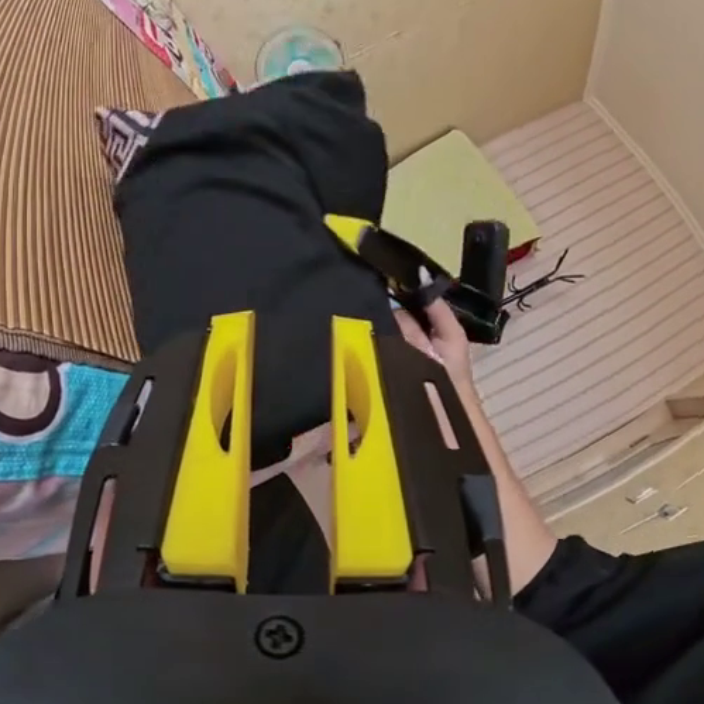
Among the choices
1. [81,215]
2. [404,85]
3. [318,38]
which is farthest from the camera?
[404,85]

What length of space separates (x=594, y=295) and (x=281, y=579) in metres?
2.692

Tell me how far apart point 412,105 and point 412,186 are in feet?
1.728

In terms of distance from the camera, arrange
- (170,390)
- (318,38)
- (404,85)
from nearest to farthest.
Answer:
1. (170,390)
2. (318,38)
3. (404,85)

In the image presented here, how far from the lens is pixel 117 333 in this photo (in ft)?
0.906

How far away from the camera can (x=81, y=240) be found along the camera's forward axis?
272 mm

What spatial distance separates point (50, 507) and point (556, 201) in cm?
309.4

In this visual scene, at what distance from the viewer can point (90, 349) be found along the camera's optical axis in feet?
0.782

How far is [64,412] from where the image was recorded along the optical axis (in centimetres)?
20.6

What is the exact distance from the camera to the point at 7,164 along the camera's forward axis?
0.209 metres

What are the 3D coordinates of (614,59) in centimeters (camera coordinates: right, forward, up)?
(194.6, 202.8, 198.9)

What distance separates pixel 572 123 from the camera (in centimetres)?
258.8

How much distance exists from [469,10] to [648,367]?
2405 millimetres

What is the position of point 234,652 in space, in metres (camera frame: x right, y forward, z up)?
(-0.015, 0.044, -0.042)

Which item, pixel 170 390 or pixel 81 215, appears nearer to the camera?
pixel 170 390

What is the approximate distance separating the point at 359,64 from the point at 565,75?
1.735 metres

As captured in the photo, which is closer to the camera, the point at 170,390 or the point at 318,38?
the point at 170,390

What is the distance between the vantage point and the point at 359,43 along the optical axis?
1.630 meters

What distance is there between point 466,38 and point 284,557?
2.529 m

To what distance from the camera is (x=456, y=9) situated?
159.3cm

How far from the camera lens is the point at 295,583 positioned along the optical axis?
15.87 inches

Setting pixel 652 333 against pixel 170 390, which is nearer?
pixel 170 390

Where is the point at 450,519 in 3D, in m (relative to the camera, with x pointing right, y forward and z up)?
(0.019, 0.072, -0.032)
